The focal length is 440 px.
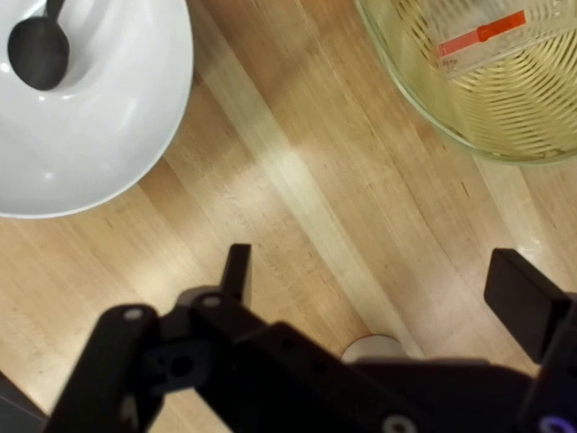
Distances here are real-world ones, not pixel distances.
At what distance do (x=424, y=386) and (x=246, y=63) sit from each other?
0.24 meters

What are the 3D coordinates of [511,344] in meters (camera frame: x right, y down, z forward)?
(0.189, 0.109, 0.372)

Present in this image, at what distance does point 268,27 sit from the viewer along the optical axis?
280 mm

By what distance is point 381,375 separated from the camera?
9.1cm

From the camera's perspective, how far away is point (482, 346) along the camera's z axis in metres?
0.37

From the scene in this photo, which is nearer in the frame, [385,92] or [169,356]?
[169,356]

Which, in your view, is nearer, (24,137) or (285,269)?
(24,137)

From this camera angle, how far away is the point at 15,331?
1.105ft

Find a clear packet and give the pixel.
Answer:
[491, 42]

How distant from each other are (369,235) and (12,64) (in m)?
0.26

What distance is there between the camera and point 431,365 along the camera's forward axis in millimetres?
96

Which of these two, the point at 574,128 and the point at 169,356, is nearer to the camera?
the point at 169,356

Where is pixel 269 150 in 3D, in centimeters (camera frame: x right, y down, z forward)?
(-1.3, -4.6, 30.5)

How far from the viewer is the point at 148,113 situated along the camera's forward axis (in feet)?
0.80

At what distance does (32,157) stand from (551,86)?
0.33m

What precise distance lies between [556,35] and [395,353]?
0.820ft

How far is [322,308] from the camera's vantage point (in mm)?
348

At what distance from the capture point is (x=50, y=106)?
0.28m
